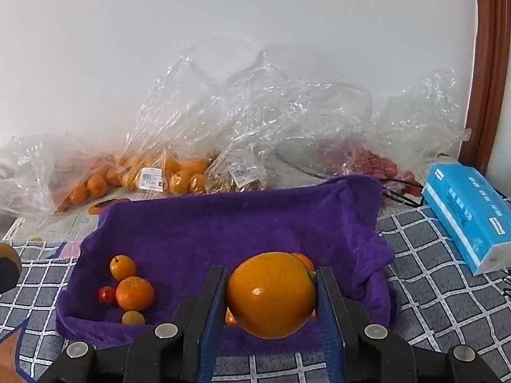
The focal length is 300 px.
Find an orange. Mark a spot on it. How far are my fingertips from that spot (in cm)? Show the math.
Where the fingertips would meet: at (273, 281), depth ~ 12.9 cm
Orange: at (272, 294), depth ~ 9.9 cm
Ahead = object depth - fingertip depth = 9.9 - 12.9 = -3.0 cm
Right of the fingertips ~ -0.1 cm
Down from the fingertips ~ -0.4 cm
Distance = sqrt(ahead**2 + right**2 + down**2) = sqrt((-3.0)**2 + (-0.1)**2 + (-0.4)**2) = 3.0 cm
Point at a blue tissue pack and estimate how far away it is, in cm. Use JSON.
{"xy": [480, 221], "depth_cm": 27.9}
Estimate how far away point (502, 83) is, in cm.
42.6
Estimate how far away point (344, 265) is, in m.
0.320
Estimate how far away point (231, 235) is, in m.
0.378
